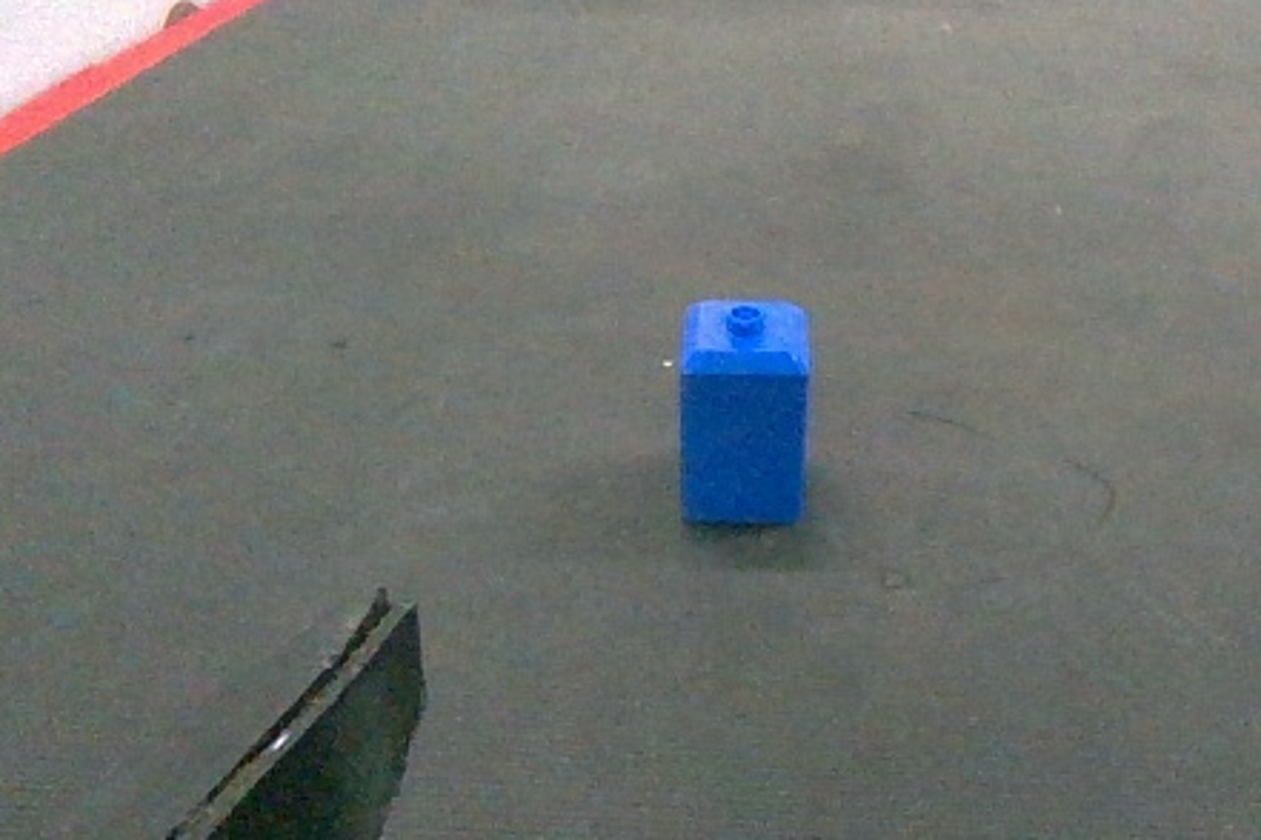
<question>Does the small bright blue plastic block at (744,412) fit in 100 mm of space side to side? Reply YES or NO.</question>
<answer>YES</answer>
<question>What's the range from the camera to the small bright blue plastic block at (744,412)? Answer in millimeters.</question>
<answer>Looks like 404 mm.</answer>
